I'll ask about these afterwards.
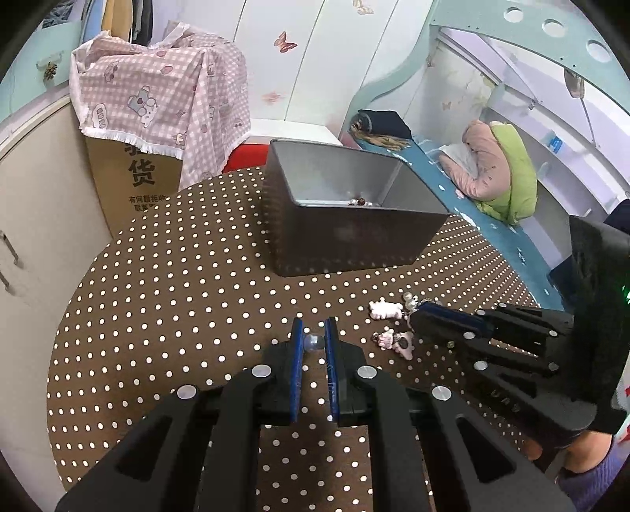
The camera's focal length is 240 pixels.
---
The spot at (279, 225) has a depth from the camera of 16.0 cm.
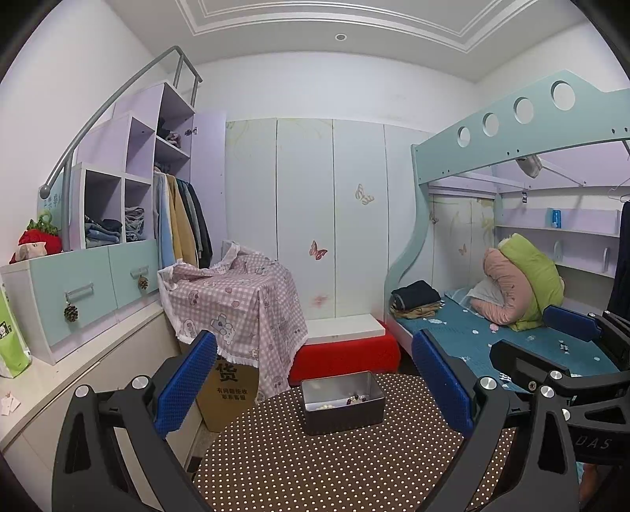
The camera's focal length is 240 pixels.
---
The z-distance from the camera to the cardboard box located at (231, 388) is 100.7 cm.
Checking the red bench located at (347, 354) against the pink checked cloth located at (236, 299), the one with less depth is the pink checked cloth.
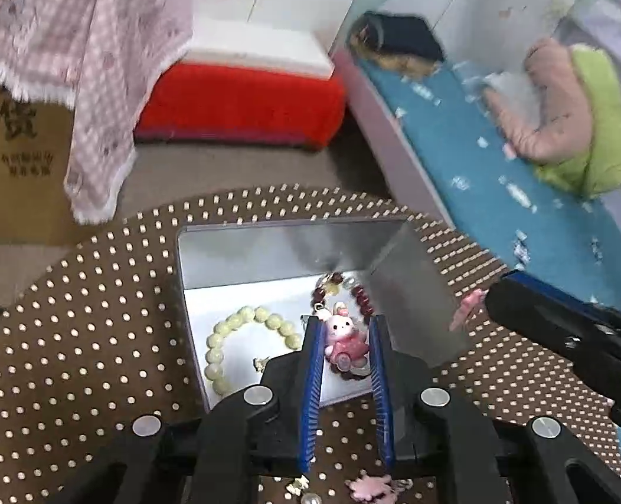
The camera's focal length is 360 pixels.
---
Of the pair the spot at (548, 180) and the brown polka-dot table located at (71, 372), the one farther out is the spot at (548, 180).
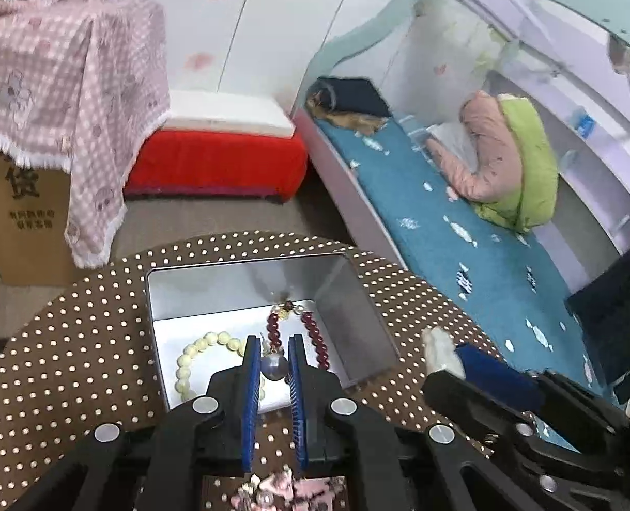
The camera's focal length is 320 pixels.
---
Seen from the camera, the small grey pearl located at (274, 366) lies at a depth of 12.5 cm.
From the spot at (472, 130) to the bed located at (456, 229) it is 59.0 cm.
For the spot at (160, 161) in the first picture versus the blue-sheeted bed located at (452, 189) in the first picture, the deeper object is the blue-sheeted bed located at (452, 189) in the first picture.
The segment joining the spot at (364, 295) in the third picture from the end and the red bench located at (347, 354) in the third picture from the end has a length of 51.1 cm.
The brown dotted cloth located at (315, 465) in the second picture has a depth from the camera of 29.2 cm.
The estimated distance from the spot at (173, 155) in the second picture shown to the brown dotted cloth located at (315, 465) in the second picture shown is 170.8 cm.
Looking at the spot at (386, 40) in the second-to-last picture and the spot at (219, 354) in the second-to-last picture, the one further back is the spot at (386, 40) in the second-to-last picture.
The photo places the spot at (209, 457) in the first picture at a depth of 4.1 cm.
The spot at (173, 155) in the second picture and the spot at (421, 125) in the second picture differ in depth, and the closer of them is the spot at (173, 155) in the second picture.
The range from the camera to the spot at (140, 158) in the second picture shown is 92.7 cm.
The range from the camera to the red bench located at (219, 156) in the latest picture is 114.5 cm.
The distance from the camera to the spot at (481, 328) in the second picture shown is 123.7 cm.
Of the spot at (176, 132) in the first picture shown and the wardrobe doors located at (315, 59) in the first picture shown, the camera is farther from the wardrobe doors located at (315, 59) in the first picture shown.
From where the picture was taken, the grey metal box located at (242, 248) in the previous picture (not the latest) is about 19.5 cm away.
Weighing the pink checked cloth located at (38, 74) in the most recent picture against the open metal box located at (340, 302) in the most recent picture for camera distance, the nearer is the open metal box.
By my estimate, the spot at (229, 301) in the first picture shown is 16.0 cm from the camera.
